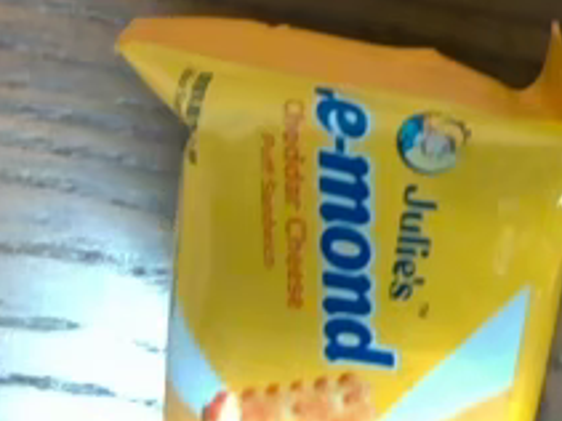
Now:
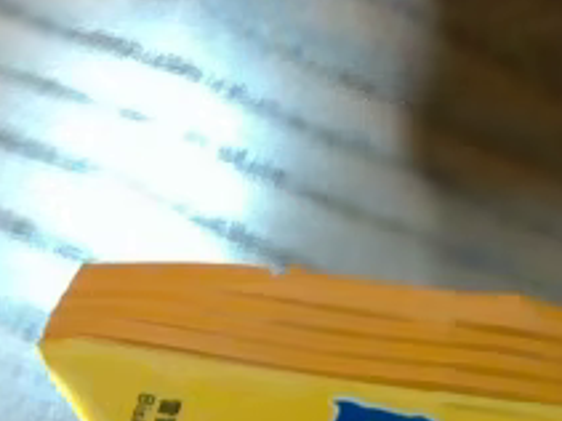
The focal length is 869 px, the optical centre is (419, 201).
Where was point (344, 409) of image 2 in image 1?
moved
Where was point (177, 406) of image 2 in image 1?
moved
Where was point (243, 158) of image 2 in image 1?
out of view
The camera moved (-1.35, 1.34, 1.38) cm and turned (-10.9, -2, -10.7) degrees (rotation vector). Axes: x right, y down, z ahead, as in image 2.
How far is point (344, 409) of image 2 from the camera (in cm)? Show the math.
Same point in image 1: it moved, so can't triangulate
Estimated depth ~ 6.9 cm
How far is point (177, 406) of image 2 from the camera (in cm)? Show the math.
Same point in image 1: it moved, so can't triangulate
Estimated depth ~ 7.0 cm
